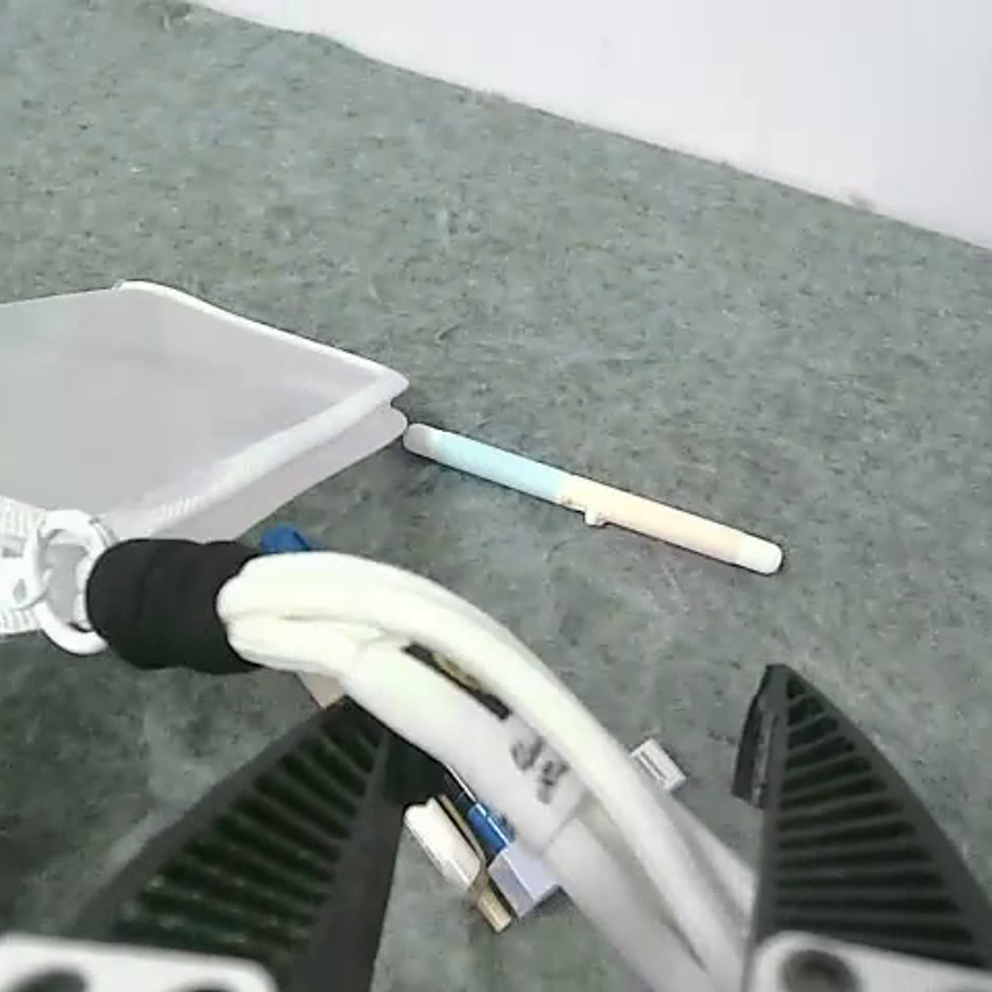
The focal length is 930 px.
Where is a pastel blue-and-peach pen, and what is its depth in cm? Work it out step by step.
Location: (598, 501)
Edge pixels: (403, 438), (779, 565)
Apparent size = √((779 - 403)² + (565 - 438)²) = 397 px
Real size ≈ 15.0 cm
Distance from the camera = focal length × real size / apparent size = 930 × 15.0 / 397 = 35.1 cm
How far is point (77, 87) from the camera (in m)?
0.514
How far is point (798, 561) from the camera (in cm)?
35.2
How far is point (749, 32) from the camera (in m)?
0.485
